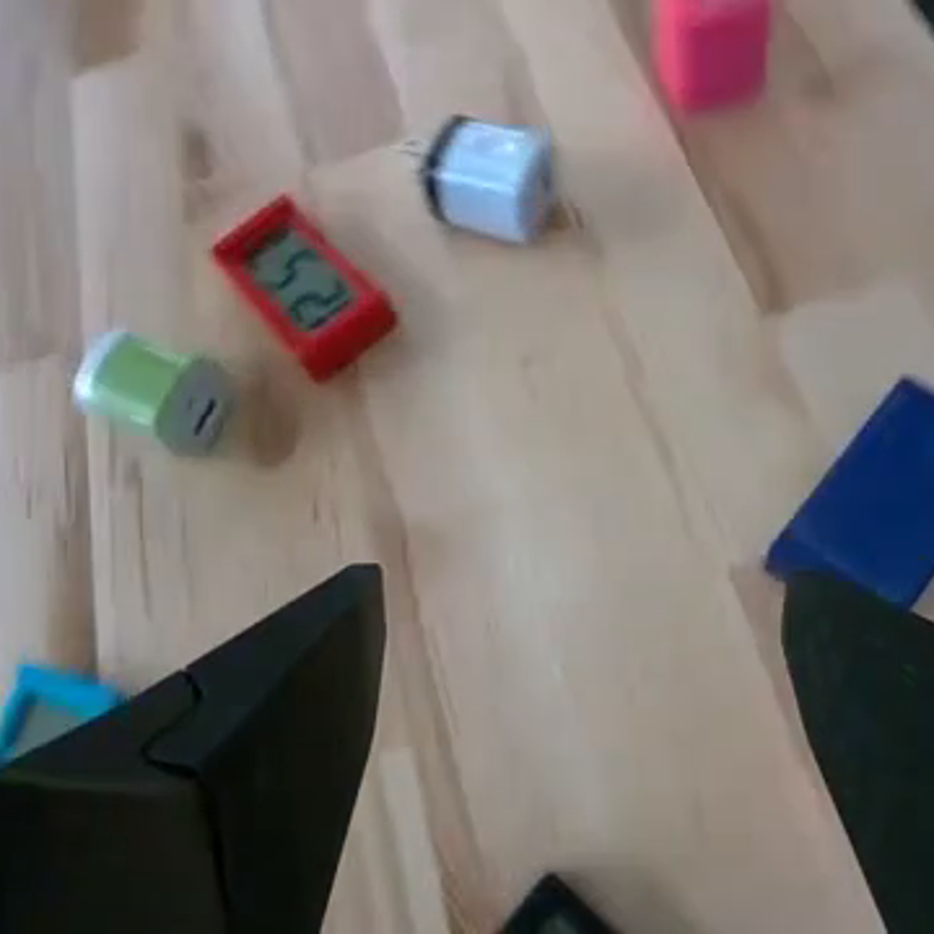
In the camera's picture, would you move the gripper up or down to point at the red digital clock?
up
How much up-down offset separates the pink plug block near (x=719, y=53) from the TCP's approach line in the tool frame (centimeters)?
up 9.2 centimeters
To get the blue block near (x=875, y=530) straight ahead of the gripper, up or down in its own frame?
down
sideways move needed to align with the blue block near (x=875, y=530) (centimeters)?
right 8.4 centimeters
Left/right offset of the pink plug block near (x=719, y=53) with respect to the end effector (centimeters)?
right 5.8 centimeters
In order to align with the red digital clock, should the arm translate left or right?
left
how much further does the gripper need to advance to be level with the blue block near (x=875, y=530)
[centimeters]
10.1 centimeters
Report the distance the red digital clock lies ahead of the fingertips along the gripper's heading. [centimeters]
18.2 centimeters
